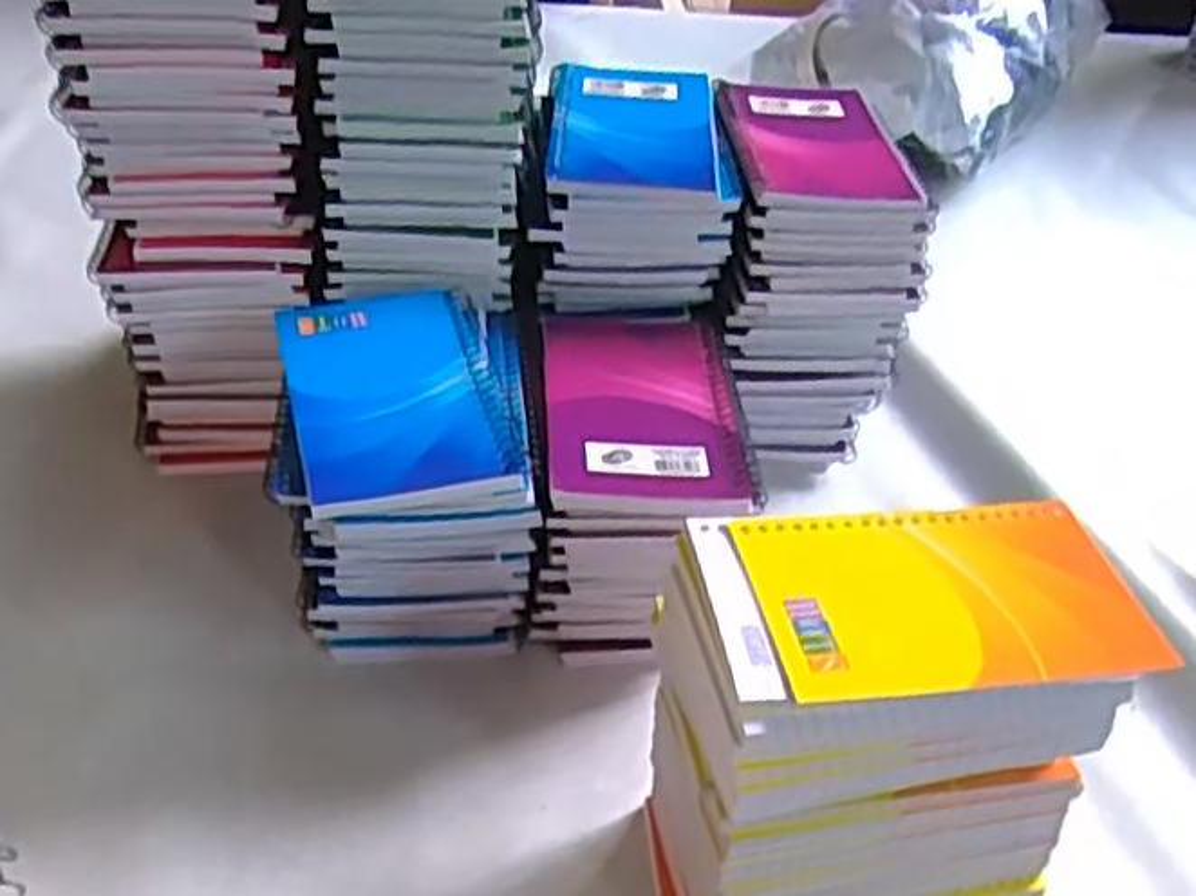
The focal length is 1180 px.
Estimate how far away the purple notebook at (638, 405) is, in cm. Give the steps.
Edge pixels: (546, 465), (754, 465)
Actual span ≈ 9.4 cm
Apparent span = 754 − 546 = 208 px
Depth = focal length × actual span / apparent span = 1180 × 9.4 / 208 = 53.3 cm
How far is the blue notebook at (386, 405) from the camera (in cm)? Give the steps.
Edge pixels: (288, 405), (508, 405)
Actual span ≈ 9.1 cm
Apparent span = 508 − 288 = 220 px
Depth = focal length × actual span / apparent span = 1180 × 9.1 / 220 = 48.8 cm
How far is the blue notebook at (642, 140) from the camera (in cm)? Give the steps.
Edge pixels: (547, 134), (716, 133)
Actual span ≈ 8.4 cm
Apparent span = √((716 − 547)² + (134 − 133)²) = 169 px
Depth = focal length × actual span / apparent span = 1180 × 8.4 / 169 = 58.7 cm
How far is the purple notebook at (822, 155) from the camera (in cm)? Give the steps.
Edge pixels: (717, 84), (931, 208)
Actual span ≈ 12.6 cm
Apparent span = √((931 − 717)² + (208 − 84)²) = 247 px
Depth = focal length × actual span / apparent span = 1180 × 12.6 / 247 = 60.2 cm
